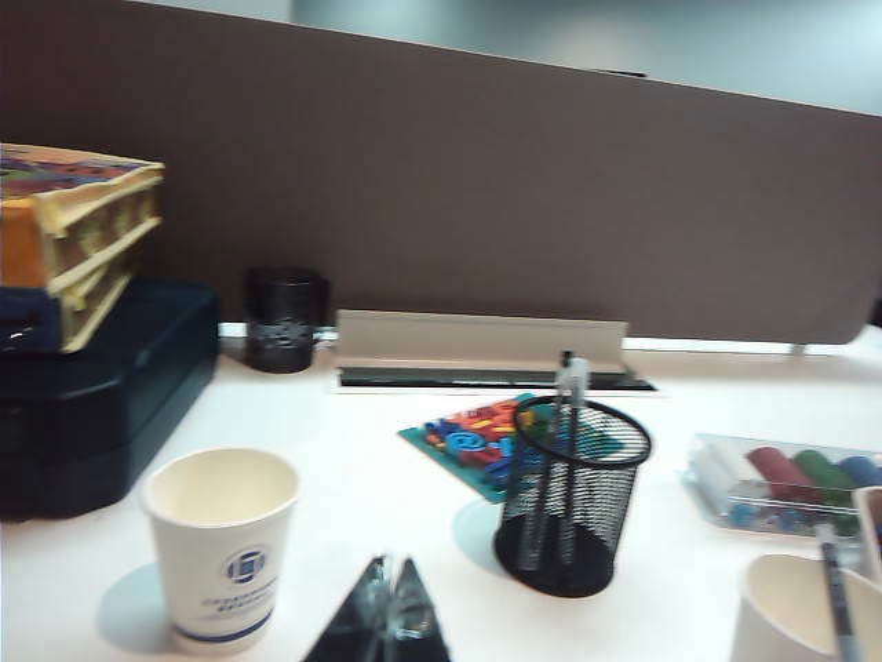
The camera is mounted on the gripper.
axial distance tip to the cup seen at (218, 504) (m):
0.191
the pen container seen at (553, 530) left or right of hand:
right
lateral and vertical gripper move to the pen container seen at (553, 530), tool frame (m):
0.070 to the right, 0.218 down
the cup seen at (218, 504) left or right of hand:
left
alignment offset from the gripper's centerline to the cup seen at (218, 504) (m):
0.121 to the left, 0.170 down
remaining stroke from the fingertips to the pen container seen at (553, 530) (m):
0.218
